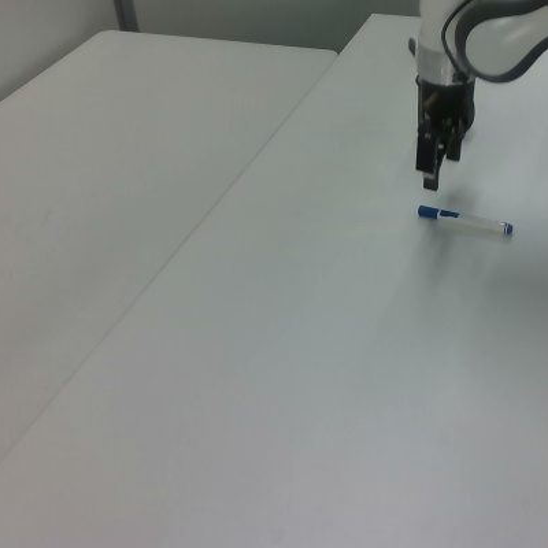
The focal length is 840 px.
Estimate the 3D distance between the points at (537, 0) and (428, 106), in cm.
26.3
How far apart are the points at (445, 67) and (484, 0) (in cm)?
13.7
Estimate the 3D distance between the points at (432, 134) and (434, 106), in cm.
4.0
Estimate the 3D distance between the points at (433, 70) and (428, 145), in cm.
10.5
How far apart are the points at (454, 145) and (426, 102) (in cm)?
13.4
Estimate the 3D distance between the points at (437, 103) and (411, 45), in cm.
10.2
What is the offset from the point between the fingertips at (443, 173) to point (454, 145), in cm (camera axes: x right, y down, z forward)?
1.9, -4.3, 1.4
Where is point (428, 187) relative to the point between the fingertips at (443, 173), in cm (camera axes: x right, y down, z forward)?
-2.8, 2.3, -4.1
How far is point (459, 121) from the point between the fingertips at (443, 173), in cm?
9.2
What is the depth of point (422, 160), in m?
1.19
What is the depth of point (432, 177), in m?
1.20
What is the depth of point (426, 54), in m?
1.11
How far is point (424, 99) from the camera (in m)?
1.17
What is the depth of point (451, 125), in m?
1.19
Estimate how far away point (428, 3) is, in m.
1.07
